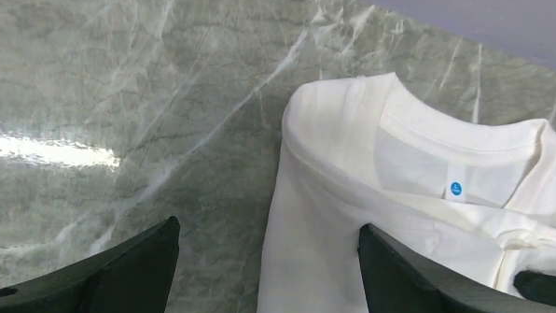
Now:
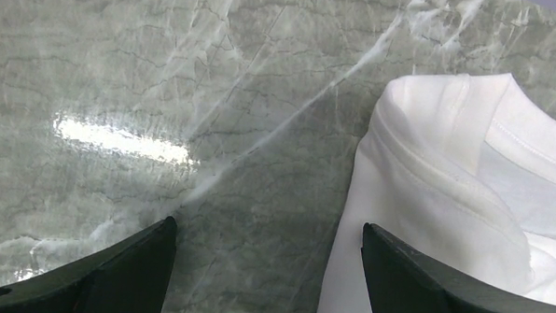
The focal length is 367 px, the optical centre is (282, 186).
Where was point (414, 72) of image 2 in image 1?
[321, 75]
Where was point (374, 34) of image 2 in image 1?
[286, 46]
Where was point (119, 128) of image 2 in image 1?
[74, 140]
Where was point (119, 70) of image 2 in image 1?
[68, 89]
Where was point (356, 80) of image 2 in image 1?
[276, 85]
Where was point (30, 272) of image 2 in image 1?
[1, 278]
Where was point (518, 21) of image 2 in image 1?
[396, 31]
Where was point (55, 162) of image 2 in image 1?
[15, 176]
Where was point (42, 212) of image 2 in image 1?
[7, 222]
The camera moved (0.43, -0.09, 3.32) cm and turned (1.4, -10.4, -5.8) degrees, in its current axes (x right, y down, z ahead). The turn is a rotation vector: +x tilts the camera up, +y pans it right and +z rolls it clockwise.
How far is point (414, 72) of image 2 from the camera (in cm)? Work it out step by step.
Same point in image 1: (321, 75)
Lens distortion: small
Without the rotation = (321, 75) rotated by (-1.4, 10.4, 5.8) degrees = (401, 89)
Shift in y = 89 − 72 = 17 px
Pixels from centre = 89 − 186 = -97 px
Depth = (focal length × move down − pixels from centre × move ahead) / shift = (367 × (-0.09) − (-97) × 3.32) / 17 = (-33.03 − (-322.04)) / 17 = 289.01 / 17 = 17.0 cm
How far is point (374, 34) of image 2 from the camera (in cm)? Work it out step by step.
Same point in image 1: (286, 46)
Lens distortion: small
Without the rotation = (286, 46) rotated by (-1.4, 10.4, 5.8) degrees = (367, 58)
Shift in y = 58 − 34 = 24 px
Pixels from centre = 58 − 186 = -128 px
Depth = (focal length × move down − pixels from centre × move ahead) / shift = (367 × (-0.09) − (-128) × 3.32) / 24 = (-33.03 − (-424.96)) / 24 = 391.93 / 24 = 16.3 cm
